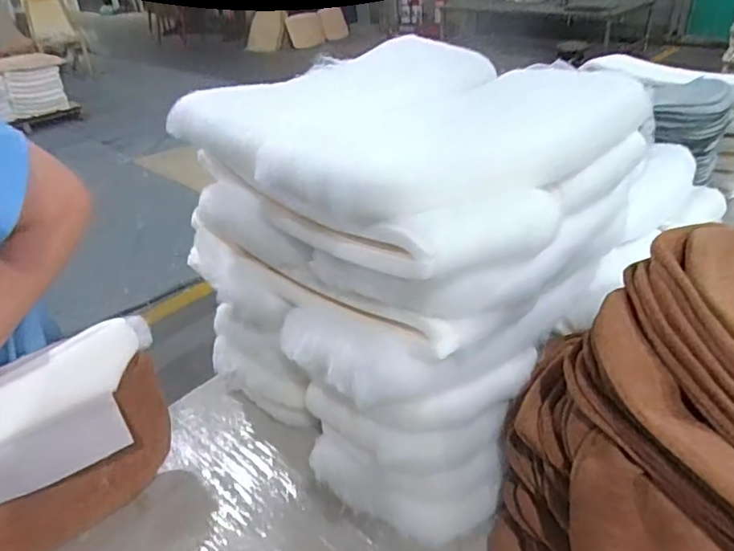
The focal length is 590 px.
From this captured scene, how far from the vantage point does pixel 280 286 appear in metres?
0.743

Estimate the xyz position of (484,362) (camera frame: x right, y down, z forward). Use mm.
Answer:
(125, 93, 624)

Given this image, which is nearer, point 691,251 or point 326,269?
point 691,251

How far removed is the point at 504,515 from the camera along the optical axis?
68.9cm

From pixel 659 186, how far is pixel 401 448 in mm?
788

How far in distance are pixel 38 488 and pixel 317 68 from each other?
651 millimetres

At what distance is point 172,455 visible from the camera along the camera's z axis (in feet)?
2.801

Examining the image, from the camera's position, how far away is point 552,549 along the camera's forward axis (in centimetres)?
59.8

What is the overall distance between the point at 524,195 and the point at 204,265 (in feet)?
1.470

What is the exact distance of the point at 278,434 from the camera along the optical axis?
2.914ft

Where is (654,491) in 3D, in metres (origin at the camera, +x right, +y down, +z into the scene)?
(0.250, 0.188, 0.508)

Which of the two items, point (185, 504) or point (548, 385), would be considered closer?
point (548, 385)

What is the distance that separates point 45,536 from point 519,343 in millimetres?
629

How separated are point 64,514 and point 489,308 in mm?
586

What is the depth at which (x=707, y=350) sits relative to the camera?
49.8cm

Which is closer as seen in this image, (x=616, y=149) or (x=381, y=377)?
(x=381, y=377)

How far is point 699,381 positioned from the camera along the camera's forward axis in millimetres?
498

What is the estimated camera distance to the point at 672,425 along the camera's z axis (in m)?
0.483

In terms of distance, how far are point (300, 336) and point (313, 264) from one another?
0.274 ft

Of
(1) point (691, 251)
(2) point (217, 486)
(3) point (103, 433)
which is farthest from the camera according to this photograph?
(2) point (217, 486)

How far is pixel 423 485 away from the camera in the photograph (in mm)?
670

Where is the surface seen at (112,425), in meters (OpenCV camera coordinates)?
(-0.312, 0.183, 0.716)

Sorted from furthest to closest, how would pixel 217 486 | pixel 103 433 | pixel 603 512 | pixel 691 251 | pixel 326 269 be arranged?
pixel 217 486 → pixel 103 433 → pixel 326 269 → pixel 691 251 → pixel 603 512
